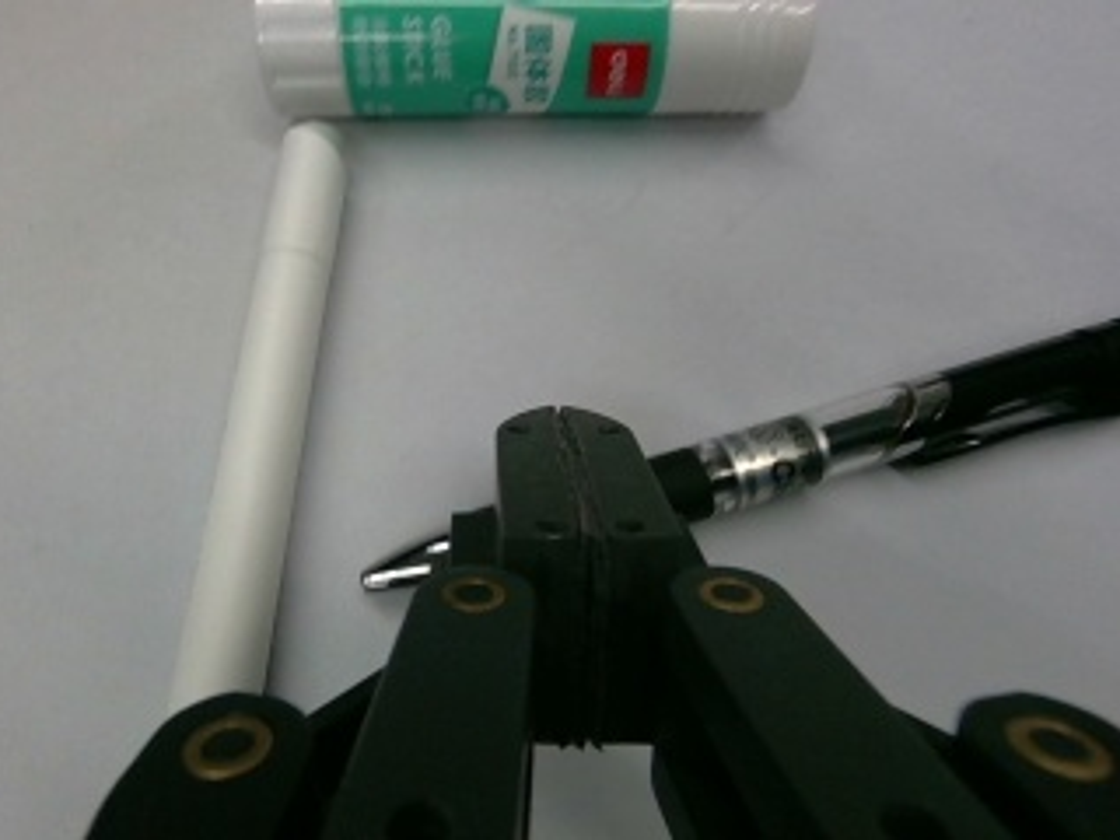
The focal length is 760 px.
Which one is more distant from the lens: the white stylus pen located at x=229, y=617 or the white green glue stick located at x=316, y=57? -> My answer is the white green glue stick.
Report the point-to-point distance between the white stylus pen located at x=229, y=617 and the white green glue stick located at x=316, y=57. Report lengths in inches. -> ~4 in
